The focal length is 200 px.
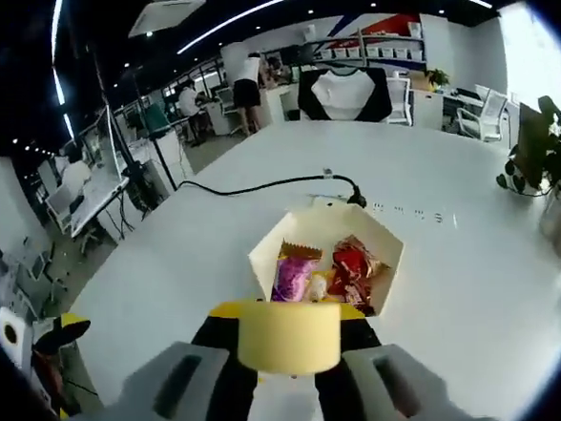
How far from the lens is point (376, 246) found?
0.264 meters

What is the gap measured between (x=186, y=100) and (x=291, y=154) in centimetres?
379.7

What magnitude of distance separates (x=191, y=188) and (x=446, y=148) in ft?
2.735

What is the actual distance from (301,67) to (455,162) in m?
3.412

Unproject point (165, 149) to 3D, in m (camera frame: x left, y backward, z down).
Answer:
(1.076, -1.594, -0.565)

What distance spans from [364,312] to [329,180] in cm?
31.7

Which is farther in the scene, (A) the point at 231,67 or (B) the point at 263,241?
(A) the point at 231,67

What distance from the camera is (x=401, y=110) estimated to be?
1.622m

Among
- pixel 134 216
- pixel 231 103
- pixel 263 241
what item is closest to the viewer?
pixel 263 241

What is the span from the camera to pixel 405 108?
157.8cm

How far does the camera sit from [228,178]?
55.7 cm

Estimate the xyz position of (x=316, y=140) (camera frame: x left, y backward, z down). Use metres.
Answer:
(-0.123, -0.660, -0.242)

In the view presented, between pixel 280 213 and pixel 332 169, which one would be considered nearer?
pixel 280 213

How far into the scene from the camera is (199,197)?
1.690 feet

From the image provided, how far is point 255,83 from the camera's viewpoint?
8.772ft

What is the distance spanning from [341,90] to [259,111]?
249.9cm

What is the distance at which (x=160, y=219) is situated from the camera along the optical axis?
47.3 centimetres

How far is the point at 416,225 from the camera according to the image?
0.287 metres

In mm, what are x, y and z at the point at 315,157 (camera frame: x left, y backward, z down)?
(-98, -549, -149)

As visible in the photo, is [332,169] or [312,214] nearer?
[312,214]

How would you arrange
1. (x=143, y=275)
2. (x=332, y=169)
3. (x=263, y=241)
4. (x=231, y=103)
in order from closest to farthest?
(x=263, y=241)
(x=143, y=275)
(x=332, y=169)
(x=231, y=103)

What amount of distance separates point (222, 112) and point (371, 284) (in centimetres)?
395.9

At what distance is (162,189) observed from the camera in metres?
1.845
